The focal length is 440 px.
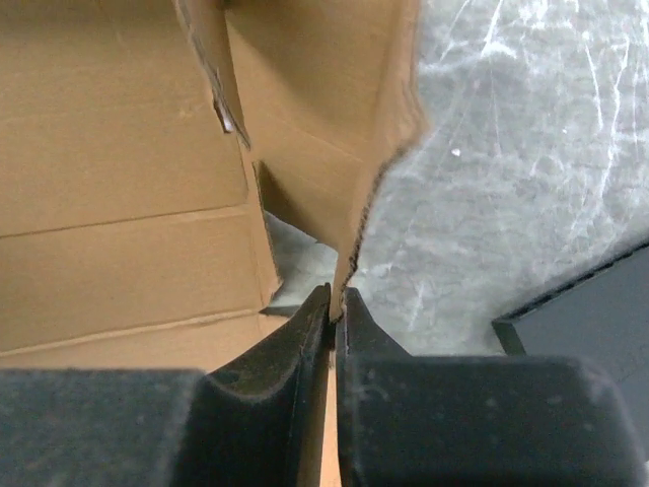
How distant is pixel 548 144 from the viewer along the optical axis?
266mm

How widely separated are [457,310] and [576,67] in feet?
0.587

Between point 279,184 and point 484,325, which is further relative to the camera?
point 484,325

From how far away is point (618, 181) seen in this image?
0.269 meters

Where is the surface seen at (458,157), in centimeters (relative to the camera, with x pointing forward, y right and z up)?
(25.9, 8.1, 5.1)

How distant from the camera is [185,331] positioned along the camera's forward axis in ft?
0.760

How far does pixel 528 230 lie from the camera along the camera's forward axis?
25.9 cm

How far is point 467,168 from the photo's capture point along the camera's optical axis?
25.9cm

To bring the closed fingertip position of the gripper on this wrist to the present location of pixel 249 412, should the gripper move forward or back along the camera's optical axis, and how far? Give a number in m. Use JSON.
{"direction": "back", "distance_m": 0.105}

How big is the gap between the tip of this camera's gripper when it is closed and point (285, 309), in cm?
9.5

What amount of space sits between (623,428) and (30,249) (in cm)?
26.3

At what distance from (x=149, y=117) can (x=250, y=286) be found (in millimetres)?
103

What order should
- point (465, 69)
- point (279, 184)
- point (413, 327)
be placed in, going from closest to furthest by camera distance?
point (279, 184) → point (413, 327) → point (465, 69)

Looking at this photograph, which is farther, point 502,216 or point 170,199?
point 502,216

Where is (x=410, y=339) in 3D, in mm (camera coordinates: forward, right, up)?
(244, 48, -54)

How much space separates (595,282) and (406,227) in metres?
0.109

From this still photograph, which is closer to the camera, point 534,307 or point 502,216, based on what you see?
point 534,307

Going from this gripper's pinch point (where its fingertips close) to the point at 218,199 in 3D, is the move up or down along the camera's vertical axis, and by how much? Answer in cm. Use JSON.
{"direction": "up", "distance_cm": 4.2}

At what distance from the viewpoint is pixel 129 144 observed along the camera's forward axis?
0.233 m

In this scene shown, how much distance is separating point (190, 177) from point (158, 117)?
0.113 ft

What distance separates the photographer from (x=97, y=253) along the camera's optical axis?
23.3 centimetres

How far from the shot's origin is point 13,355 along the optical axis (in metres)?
0.224

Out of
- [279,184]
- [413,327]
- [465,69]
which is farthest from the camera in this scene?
[465,69]

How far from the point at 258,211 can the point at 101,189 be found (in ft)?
0.261

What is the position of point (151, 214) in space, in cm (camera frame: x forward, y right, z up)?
(23.7, -9.0, 1.5)

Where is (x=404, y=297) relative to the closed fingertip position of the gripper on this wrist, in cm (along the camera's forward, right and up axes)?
(9.7, 4.1, -1.3)

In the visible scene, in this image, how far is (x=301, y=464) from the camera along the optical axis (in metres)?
0.072
